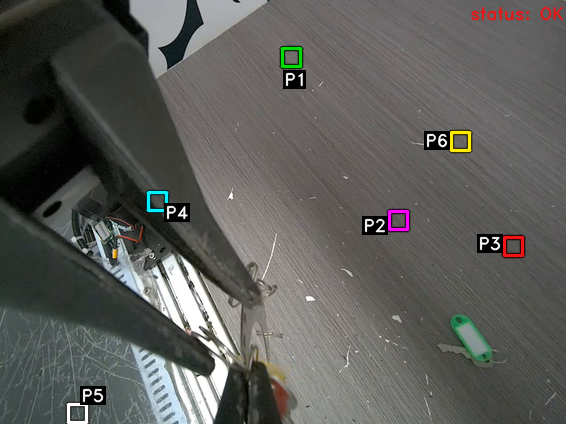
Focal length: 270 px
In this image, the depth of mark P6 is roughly 43 centimetres.
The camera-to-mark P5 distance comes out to 32 centimetres.
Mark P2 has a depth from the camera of 39 centimetres.
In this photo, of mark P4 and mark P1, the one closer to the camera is mark P4.
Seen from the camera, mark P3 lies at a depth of 37 centimetres.
